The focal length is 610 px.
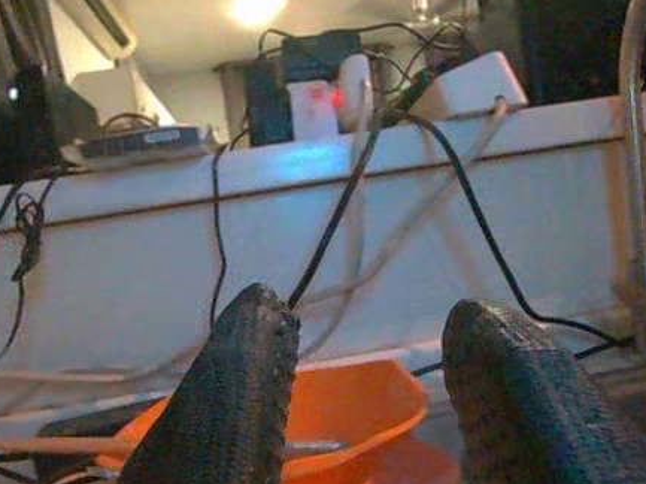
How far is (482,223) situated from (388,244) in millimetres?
105

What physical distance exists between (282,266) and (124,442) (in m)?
0.237

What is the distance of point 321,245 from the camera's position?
462 mm

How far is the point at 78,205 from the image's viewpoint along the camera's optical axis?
0.512 metres

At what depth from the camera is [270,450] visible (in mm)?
65

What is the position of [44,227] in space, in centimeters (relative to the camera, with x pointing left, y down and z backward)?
(24.4, -1.2, -51.9)

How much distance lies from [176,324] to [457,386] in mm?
465

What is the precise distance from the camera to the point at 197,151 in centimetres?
50.1

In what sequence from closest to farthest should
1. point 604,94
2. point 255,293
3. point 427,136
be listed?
point 255,293 → point 427,136 → point 604,94

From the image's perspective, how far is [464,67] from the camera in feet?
1.686

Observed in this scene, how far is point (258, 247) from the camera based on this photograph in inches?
21.11

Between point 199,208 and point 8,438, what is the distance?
0.259 m

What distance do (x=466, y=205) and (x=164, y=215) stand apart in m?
0.275

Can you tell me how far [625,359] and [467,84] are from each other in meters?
0.280

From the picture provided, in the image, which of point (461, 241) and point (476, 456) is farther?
point (461, 241)

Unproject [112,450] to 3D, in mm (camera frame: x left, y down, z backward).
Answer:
(118, 118, -327)

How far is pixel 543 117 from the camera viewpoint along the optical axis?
0.534m

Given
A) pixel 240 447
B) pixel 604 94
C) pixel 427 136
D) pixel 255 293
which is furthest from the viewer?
pixel 604 94

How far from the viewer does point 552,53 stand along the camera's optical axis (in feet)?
2.072

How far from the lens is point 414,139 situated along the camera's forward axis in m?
0.529

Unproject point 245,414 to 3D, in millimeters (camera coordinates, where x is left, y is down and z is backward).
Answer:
(9, 19, -65)

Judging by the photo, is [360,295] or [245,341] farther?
[360,295]

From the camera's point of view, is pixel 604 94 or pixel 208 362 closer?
pixel 208 362
